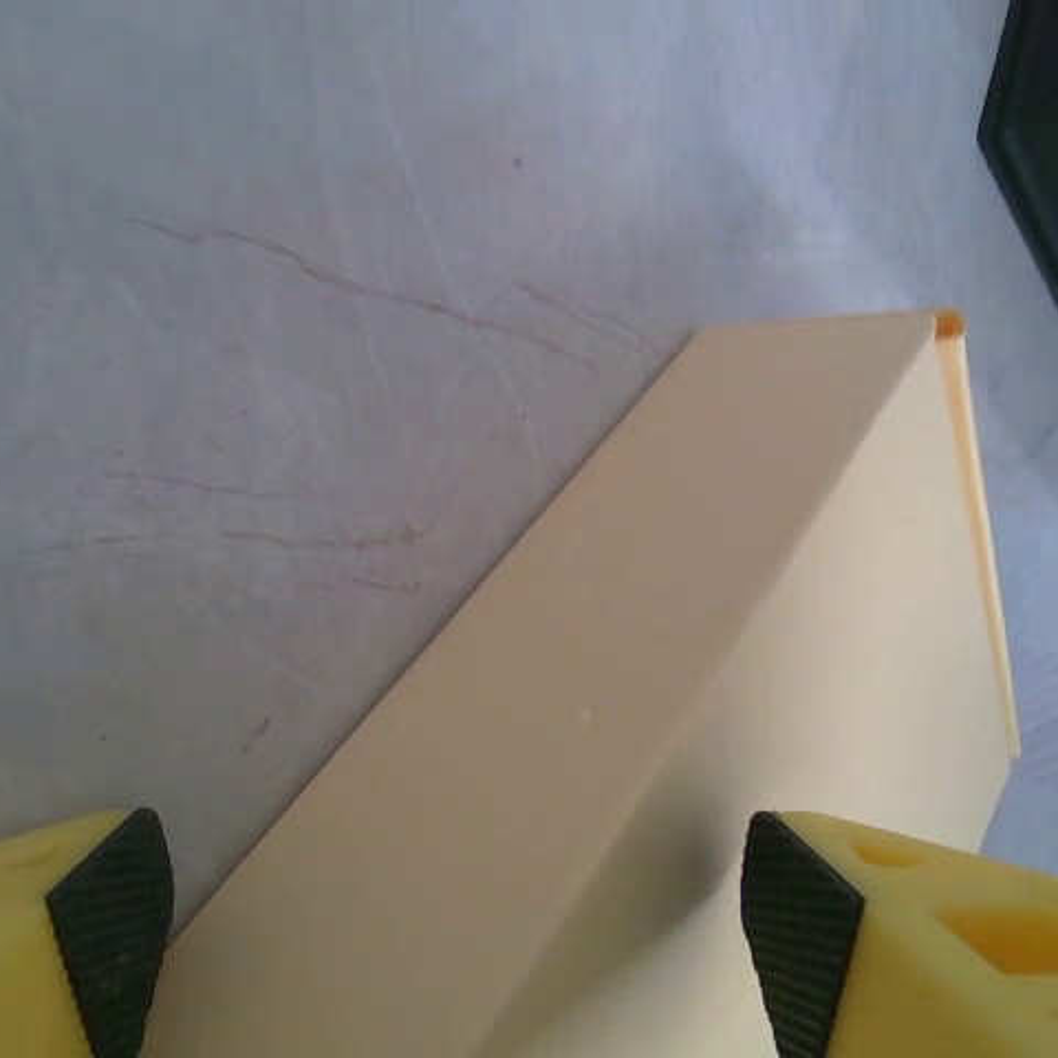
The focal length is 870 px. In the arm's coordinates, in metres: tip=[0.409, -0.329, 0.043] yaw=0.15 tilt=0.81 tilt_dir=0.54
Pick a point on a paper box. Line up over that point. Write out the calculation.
Paper box: at (682, 730)
Where the gripper would land: (453, 859)
Offset right in the image ~ 0.017 m
Offset up in the image ~ 0.015 m
Image right, in the arm's axes = (cos(yaw), sin(yaw)) = (cos(0.15), sin(0.15)) = (0.989, 0.149)
Image up, in the arm's axes = (-sin(yaw), cos(yaw)) = (-0.149, 0.989)
Move = offset right * image right + offset up * image up = 0.017 * (0.989, 0.149) + 0.015 * (-0.149, 0.989) = (0.015, 0.017) m
Goal = tip + move = (0.409, -0.329) + (0.015, 0.017) = (0.424, -0.312) m
Length of the move = sqrt(0.015**2 + 0.017**2) = 0.023 m
Lined up before moving (within 0.02 m)? 0.023 >= 0.02, so no
